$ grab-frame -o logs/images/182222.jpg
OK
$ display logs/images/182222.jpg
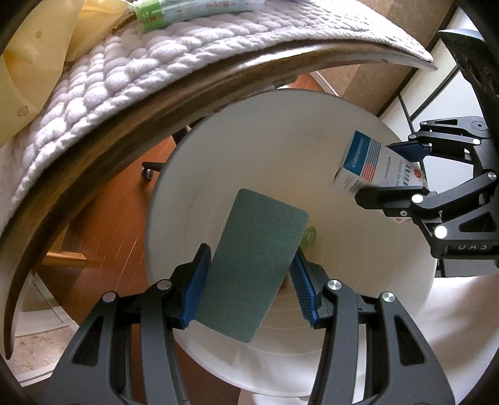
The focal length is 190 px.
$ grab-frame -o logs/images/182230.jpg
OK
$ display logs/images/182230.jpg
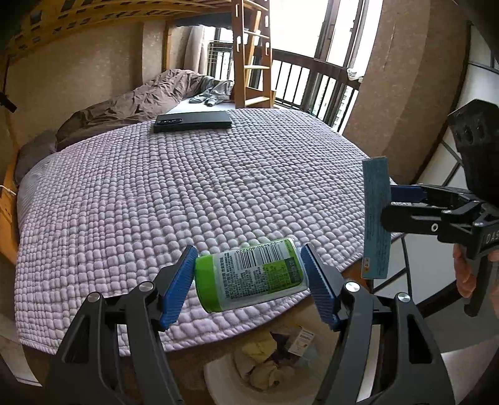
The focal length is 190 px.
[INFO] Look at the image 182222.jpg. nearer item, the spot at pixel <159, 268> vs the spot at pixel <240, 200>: spot at pixel <240, 200>
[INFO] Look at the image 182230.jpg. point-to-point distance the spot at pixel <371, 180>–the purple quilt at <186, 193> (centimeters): 19.8
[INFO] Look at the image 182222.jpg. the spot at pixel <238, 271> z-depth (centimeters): 9.2
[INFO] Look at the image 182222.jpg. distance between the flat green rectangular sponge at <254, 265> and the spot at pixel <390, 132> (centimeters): 21.9
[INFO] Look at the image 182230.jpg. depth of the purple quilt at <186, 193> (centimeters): 22.8
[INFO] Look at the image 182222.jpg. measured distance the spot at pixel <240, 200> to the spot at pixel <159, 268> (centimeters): 9.4
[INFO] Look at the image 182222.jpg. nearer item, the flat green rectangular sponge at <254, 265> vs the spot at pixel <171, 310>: spot at pixel <171, 310>
